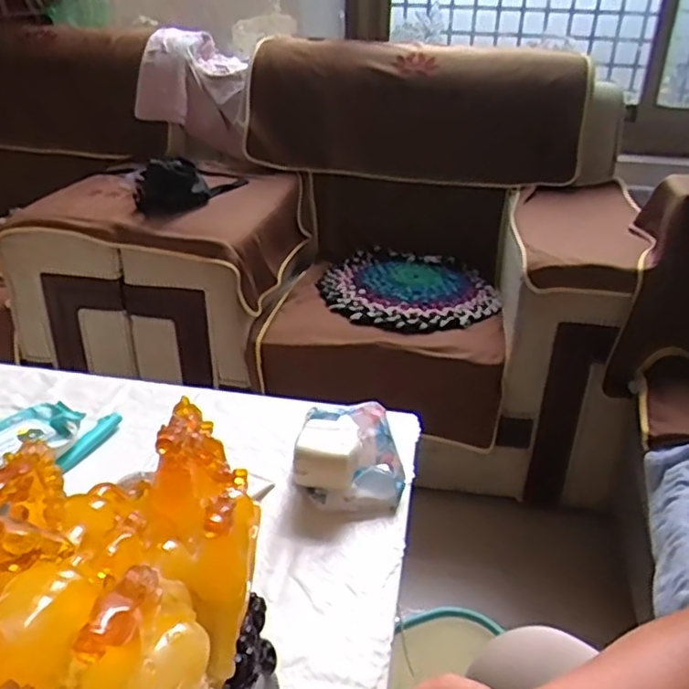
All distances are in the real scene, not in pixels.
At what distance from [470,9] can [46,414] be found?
1.778 metres

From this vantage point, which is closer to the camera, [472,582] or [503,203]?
[472,582]

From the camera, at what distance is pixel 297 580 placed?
595 millimetres

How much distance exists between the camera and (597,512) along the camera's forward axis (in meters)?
1.359

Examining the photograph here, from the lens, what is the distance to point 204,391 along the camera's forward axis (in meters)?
0.864

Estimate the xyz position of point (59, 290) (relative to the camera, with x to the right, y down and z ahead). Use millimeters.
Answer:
(-603, -115, 1368)

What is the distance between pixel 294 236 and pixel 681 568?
1152 mm

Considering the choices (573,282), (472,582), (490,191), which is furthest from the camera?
(490,191)

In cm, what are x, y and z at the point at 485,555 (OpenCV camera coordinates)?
(27.4, 40.9, 125.4)

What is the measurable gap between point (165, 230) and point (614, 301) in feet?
2.792

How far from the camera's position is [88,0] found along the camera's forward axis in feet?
6.489

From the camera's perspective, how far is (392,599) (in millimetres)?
585

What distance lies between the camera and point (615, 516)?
1330mm

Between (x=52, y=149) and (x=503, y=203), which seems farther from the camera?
(x=52, y=149)

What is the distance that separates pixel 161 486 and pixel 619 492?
1131 millimetres

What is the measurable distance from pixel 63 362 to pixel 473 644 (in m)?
1.057

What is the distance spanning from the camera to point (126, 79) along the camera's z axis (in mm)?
1719

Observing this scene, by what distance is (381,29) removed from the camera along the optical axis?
77.86 inches

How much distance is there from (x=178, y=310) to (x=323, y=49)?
0.844m

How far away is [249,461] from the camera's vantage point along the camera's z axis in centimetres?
75.8

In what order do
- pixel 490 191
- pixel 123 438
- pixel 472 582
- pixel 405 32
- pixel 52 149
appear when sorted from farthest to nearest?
pixel 405 32 → pixel 52 149 → pixel 490 191 → pixel 472 582 → pixel 123 438

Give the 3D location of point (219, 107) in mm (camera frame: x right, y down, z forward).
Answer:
(-338, -642, 1749)
